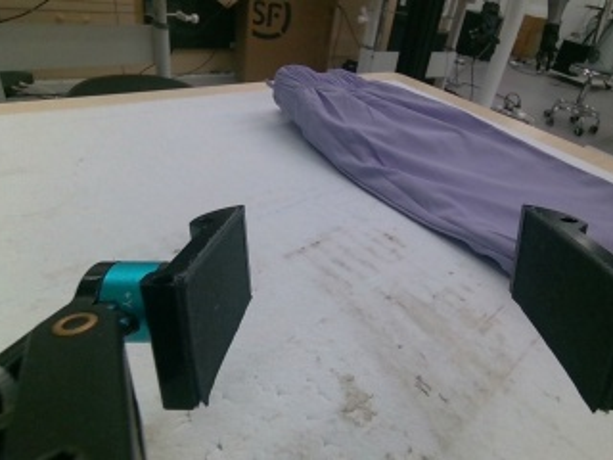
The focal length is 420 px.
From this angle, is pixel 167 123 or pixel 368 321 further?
pixel 167 123

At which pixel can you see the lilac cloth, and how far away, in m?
(437, 163), 0.329 m

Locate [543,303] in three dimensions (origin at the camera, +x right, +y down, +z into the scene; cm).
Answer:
(5.4, 1.7, 9.1)

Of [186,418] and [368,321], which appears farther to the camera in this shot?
[368,321]

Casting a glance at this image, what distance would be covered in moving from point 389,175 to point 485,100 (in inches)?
82.99

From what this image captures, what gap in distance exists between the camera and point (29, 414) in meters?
0.052

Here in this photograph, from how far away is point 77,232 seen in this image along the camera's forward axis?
228 millimetres

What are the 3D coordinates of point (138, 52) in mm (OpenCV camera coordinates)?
(-667, -712, 1729)

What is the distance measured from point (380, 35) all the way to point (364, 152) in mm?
2141

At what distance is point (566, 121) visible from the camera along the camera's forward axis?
2904 millimetres

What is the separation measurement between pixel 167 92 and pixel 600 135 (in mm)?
3240

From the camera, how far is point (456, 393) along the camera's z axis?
0.556ft

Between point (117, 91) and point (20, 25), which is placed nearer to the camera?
point (117, 91)

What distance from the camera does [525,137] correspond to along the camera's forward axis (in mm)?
471

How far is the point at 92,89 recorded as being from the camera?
102.2 cm

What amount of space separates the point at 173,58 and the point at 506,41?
178.7cm

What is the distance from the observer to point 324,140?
32.9cm

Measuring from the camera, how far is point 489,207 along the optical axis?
0.934 feet
